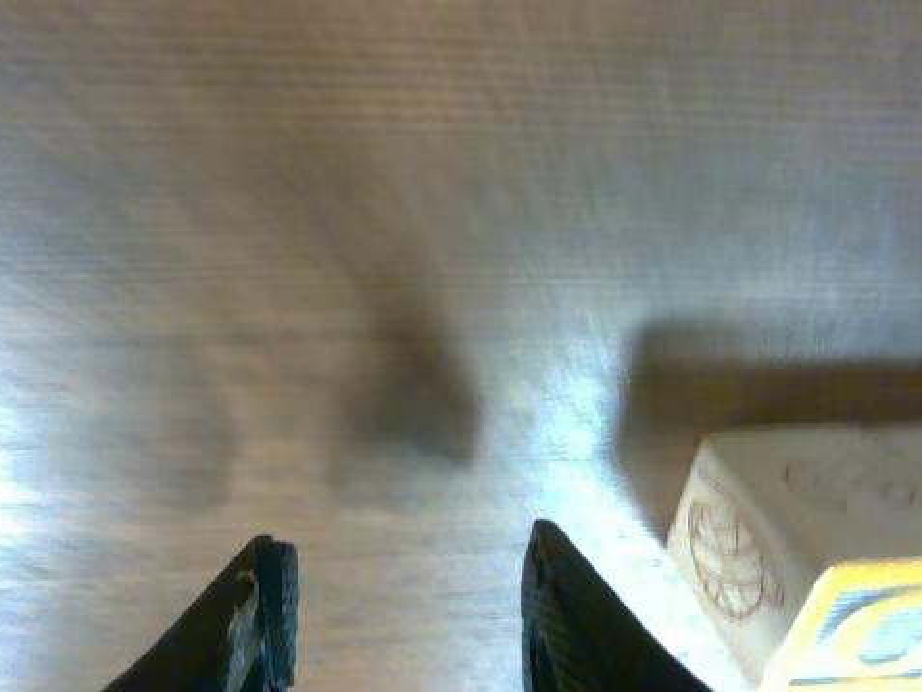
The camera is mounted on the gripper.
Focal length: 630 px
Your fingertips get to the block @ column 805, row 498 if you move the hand 2.6 in to the right, 0.4 in up and 0.2 in forward.
